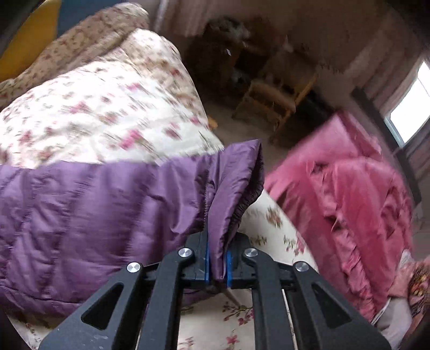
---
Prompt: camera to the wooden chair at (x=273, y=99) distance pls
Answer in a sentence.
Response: The photo places the wooden chair at (x=273, y=99) at a depth of 990 millimeters.

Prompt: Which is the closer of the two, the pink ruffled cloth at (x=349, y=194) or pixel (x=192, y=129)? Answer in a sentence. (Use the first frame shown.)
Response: Weighing the pink ruffled cloth at (x=349, y=194) against pixel (x=192, y=129) for camera distance, the nearer is pixel (x=192, y=129).

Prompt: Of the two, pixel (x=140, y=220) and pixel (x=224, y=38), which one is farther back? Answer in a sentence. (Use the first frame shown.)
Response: For pixel (x=140, y=220) versus pixel (x=224, y=38), the deeper object is pixel (x=224, y=38).

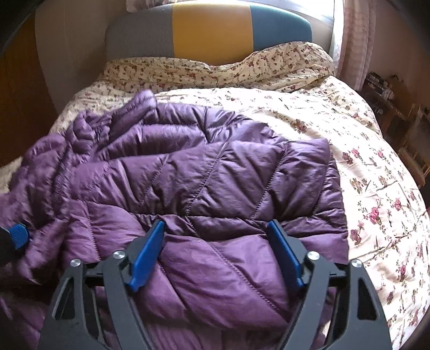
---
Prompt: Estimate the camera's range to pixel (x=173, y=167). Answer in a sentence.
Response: In this image, the depth of pixel (x=173, y=167) is roughly 142 millimeters.

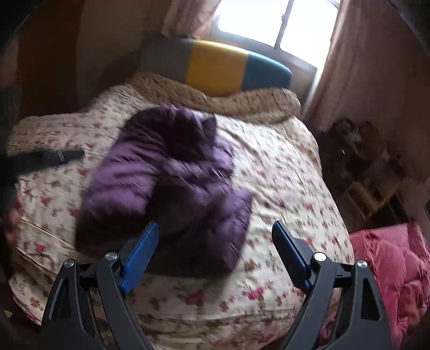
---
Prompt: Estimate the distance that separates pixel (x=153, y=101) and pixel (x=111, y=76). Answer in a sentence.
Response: The segment joining pixel (x=153, y=101) and pixel (x=111, y=76) has a length of 771 millimeters.

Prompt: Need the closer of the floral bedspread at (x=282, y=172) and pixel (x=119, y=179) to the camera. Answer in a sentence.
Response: The floral bedspread at (x=282, y=172) and pixel (x=119, y=179) differ in depth, and the closer of them is pixel (x=119, y=179).

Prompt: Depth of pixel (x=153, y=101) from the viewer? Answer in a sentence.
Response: From the lens, pixel (x=153, y=101) is about 963 millimeters away.

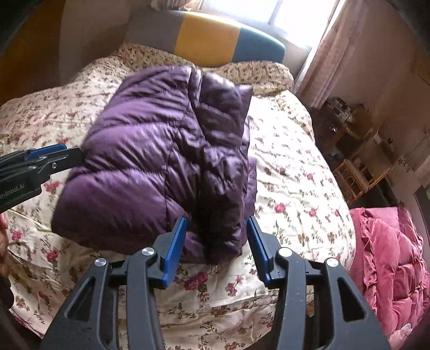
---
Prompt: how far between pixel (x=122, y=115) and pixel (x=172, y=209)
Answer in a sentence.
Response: A string stretched from pixel (x=122, y=115) to pixel (x=172, y=209) would measure 125 millimeters.

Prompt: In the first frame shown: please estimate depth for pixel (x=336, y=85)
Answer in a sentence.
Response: Looking through the camera, pixel (x=336, y=85) is about 1410 millimeters away.

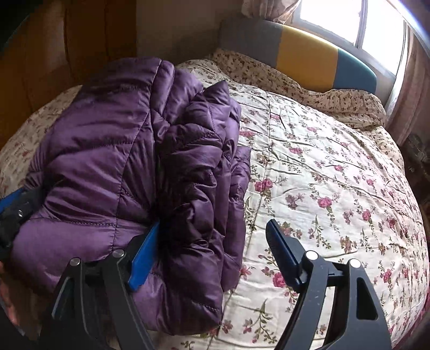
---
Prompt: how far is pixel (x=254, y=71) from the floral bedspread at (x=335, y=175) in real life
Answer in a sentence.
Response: The straight-line distance between the floral bedspread at (x=335, y=175) and pixel (x=254, y=71) is 822 millimeters.

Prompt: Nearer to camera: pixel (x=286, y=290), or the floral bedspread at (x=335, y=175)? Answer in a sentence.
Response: In the depth comparison of pixel (x=286, y=290) and the floral bedspread at (x=335, y=175), the closer one is pixel (x=286, y=290).

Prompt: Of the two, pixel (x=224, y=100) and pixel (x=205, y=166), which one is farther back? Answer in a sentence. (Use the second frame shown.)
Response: From the camera's viewpoint, the farther of pixel (x=224, y=100) and pixel (x=205, y=166) is pixel (x=224, y=100).

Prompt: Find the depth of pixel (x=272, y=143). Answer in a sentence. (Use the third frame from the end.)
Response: Pixel (x=272, y=143) sits 609 millimeters from the camera.

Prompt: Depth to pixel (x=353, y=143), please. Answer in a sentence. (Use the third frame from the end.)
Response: From where the picture was taken, pixel (x=353, y=143) is about 1196 millimeters away.

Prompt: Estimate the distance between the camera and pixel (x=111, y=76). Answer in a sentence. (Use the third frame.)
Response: From where the picture was taken, pixel (x=111, y=76) is about 1129 millimeters away.

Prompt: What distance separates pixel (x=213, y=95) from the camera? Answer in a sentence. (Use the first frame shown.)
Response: The depth of pixel (x=213, y=95) is 1263 millimeters.

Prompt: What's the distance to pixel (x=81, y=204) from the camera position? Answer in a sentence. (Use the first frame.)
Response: The camera is separated from pixel (x=81, y=204) by 102 millimeters.

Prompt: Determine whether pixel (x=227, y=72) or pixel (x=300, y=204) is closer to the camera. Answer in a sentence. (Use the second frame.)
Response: Of pixel (x=227, y=72) and pixel (x=300, y=204), the one in front from the camera's view is pixel (x=300, y=204).

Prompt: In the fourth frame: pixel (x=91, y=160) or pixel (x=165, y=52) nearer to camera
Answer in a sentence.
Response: The nearer to the camera, of pixel (x=91, y=160) and pixel (x=165, y=52), is pixel (x=91, y=160).

